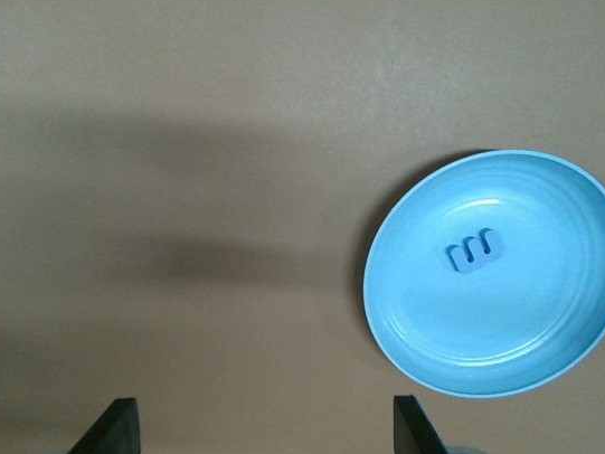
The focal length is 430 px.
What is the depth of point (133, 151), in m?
0.319
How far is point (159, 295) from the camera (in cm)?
35.1
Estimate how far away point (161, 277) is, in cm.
34.6
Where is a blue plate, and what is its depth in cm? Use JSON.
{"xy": [563, 344], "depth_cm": 34.2}
